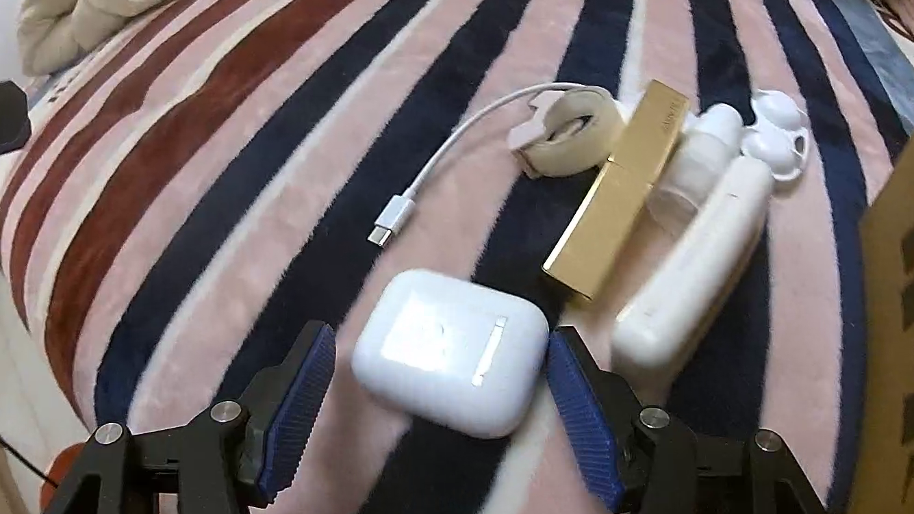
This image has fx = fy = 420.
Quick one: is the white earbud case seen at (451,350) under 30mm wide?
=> No.
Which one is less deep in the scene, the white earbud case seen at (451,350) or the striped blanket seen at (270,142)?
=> white earbud case
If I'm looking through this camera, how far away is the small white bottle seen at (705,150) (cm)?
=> 12.4
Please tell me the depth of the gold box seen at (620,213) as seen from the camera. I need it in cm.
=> 12.0
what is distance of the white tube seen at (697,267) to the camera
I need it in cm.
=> 9.3
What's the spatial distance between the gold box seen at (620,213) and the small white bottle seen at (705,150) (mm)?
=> 44
